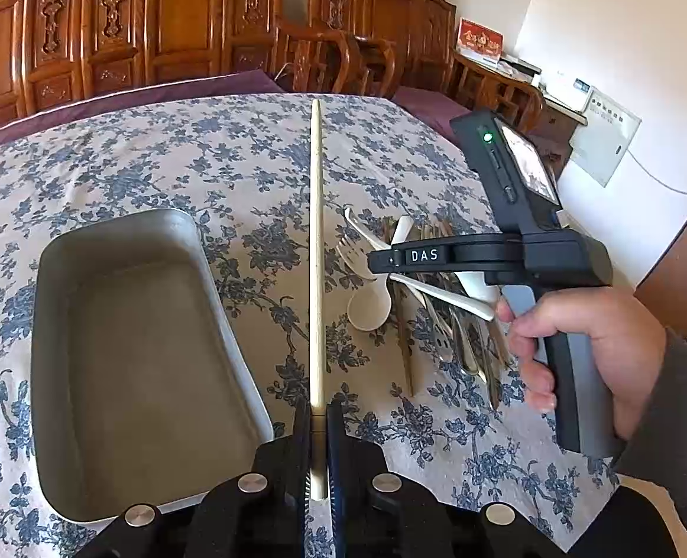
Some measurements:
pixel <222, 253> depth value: 12.2 in
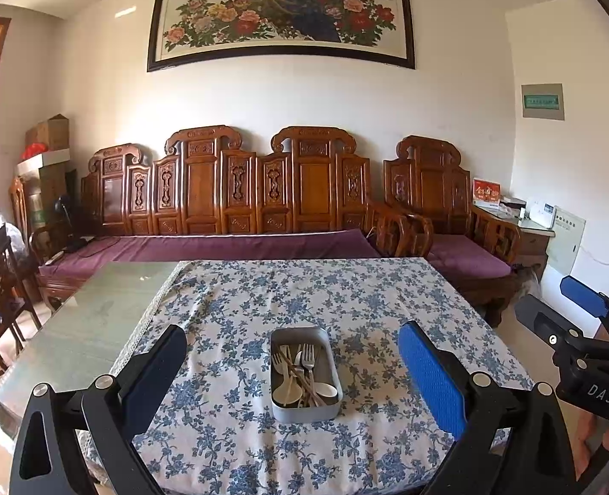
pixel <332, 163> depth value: 61.9 in
